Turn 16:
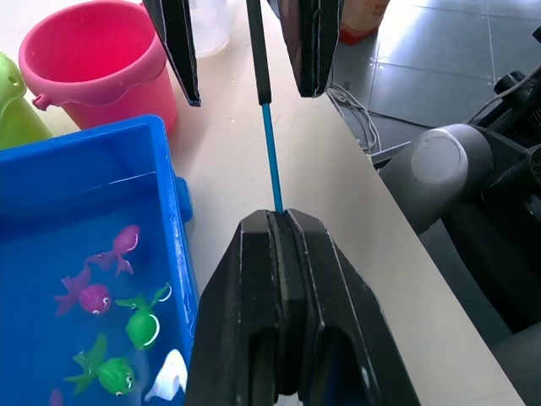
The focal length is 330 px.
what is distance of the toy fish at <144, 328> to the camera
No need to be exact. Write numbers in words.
Eight inches.
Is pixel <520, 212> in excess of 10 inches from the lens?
Yes.
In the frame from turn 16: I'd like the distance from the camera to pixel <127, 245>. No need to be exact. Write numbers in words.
Nine inches.
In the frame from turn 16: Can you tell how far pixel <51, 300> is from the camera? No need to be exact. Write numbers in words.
Eight inches.
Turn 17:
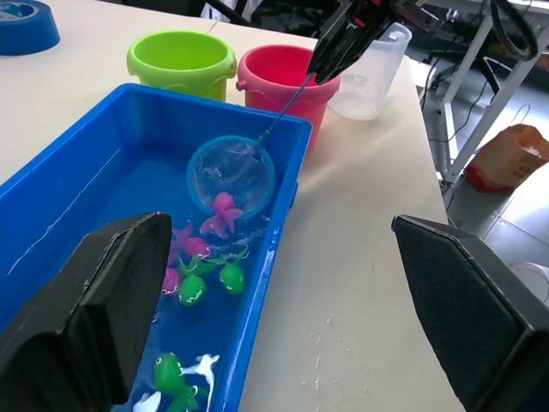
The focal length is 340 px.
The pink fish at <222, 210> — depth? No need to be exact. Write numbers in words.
Eleven inches.
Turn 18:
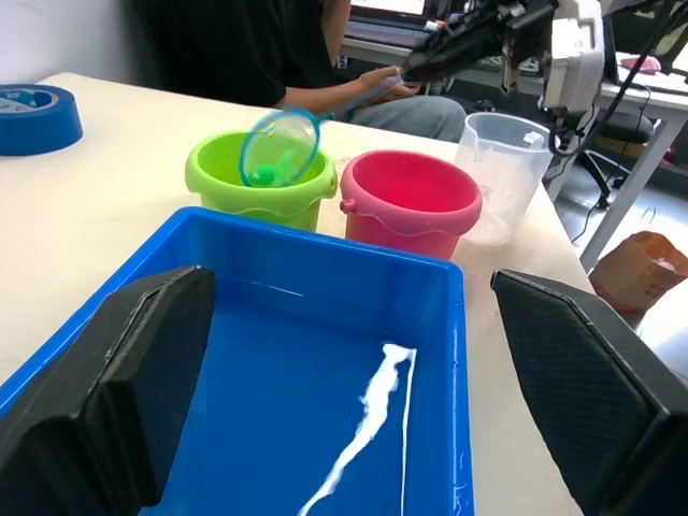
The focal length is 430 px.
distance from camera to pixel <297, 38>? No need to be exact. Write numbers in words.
Thirty-six inches.
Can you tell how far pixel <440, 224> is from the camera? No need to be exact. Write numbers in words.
Eleven inches.
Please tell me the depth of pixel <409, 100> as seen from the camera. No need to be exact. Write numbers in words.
Thirty-seven inches.
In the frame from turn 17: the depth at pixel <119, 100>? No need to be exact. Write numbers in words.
Thirteen inches.
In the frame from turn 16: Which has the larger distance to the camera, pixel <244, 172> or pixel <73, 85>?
Pixel <244, 172>.
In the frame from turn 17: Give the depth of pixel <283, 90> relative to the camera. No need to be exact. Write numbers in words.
Twelve inches.
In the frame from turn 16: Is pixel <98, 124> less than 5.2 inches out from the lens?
No.
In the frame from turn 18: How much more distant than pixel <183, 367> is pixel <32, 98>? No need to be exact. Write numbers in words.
Eighteen inches.
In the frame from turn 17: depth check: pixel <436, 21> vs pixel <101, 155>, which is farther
Pixel <101, 155>.
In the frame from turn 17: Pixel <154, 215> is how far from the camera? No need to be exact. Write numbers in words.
Three inches.
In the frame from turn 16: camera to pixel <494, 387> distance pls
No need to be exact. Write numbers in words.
Eight inches.
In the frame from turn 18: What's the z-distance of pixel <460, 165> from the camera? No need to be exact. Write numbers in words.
Fifteen inches.
